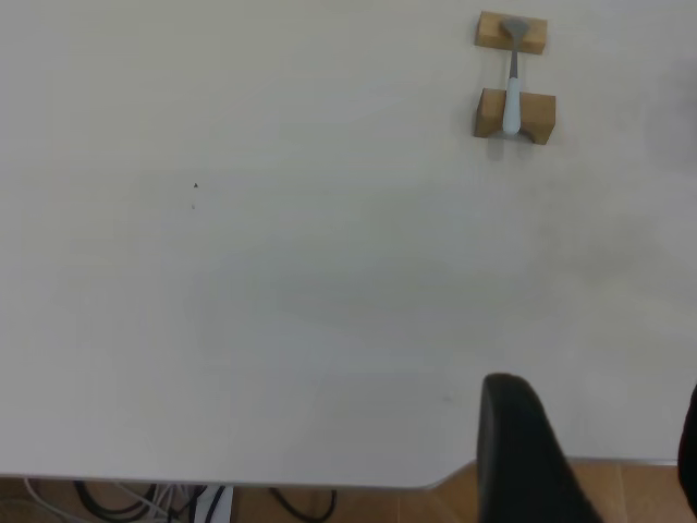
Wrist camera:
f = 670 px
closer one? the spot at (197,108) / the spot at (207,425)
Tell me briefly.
Closer: the spot at (207,425)
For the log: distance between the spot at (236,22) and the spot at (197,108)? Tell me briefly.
I get 105 mm.
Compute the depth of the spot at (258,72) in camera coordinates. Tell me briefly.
Looks like 613 mm.
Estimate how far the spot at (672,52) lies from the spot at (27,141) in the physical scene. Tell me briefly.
They're about 583 mm apart.
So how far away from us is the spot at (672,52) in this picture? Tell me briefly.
Approximately 622 mm.
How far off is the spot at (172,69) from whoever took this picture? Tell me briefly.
The spot at (172,69) sits about 614 mm away.
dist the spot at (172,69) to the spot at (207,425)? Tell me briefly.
About 331 mm.
